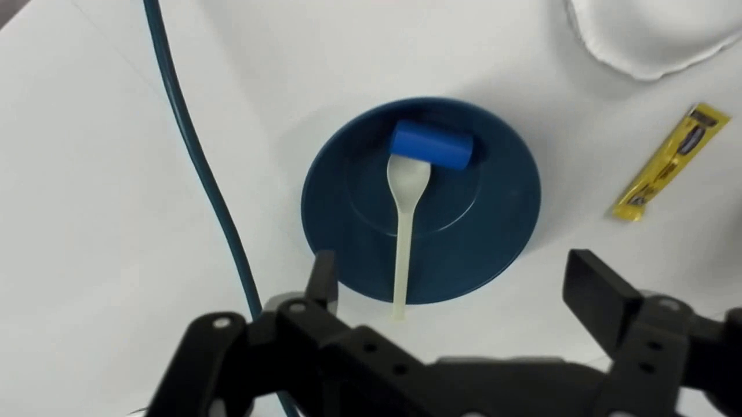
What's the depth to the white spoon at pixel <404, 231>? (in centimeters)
About 36.7 centimeters.
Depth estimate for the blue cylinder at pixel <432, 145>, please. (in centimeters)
That's 31.9 centimeters.
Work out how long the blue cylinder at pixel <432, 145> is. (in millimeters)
close to 63 millimeters
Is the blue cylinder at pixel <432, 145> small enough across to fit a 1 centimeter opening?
no
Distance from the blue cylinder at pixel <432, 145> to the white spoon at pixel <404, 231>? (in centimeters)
The distance is about 8.4 centimeters.
